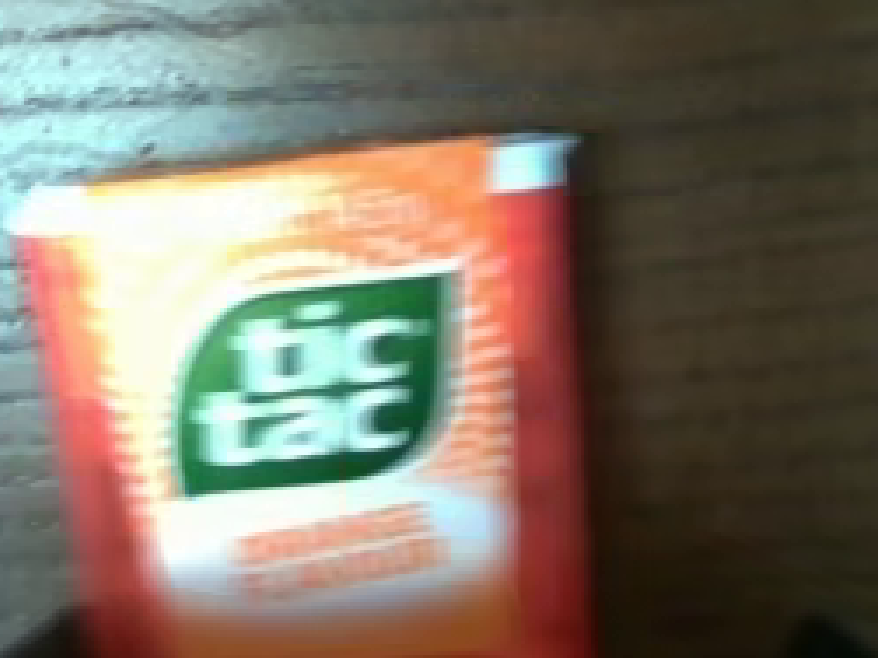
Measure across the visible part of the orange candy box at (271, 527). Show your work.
Actual size ≈ 3.7 cm
Edges: (74, 536), (581, 513)
Apparent size = sqrt((581 - 74)^2 + (536 - 513)^2) = 508 px
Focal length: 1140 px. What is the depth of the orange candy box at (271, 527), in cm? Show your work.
Depth = focal length * actual size / apparent size = 1140 * 3.7 / 508 = 8.3 cm
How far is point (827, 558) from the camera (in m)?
0.098
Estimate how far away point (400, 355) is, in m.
0.078
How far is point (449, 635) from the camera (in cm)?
8.2
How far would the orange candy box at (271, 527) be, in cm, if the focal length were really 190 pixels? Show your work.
Depth = focal length * actual size / apparent size = 190 * 3.7 / 508 = 1.4 cm
